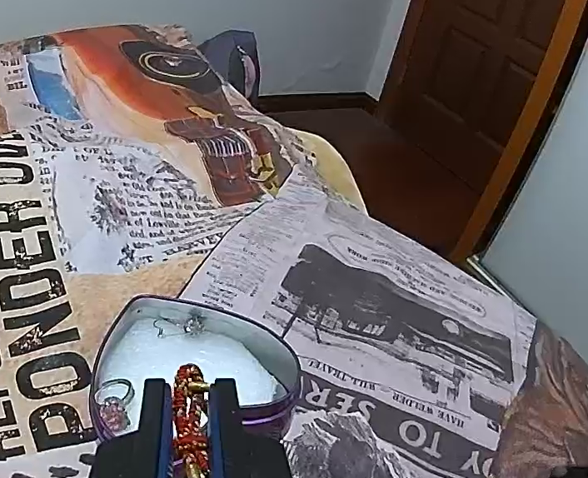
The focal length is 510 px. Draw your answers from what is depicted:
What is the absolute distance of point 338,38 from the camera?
81.17 inches

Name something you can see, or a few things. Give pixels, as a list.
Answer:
- red-and-gold braided bracelet [187, 410]

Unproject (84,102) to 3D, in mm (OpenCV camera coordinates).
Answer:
(-260, -179, 597)

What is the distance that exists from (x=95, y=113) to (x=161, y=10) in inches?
42.05

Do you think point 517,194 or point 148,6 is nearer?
point 517,194

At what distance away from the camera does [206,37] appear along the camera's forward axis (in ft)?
5.414

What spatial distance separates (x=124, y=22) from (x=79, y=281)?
137.9cm

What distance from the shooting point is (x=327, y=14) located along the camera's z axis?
1.934 meters

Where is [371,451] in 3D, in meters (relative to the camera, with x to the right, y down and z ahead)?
(0.043, 0.107, 0.244)

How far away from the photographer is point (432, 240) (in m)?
1.696

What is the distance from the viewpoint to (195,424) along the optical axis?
5.28 inches

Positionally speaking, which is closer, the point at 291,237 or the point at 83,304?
the point at 83,304

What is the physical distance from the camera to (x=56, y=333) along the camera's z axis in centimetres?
26.0

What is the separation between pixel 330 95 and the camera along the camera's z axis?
7.385ft

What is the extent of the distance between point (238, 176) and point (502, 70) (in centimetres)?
170.1

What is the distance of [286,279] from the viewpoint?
34.5 centimetres

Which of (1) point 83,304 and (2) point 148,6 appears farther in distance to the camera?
(2) point 148,6

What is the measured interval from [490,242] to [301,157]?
933 millimetres
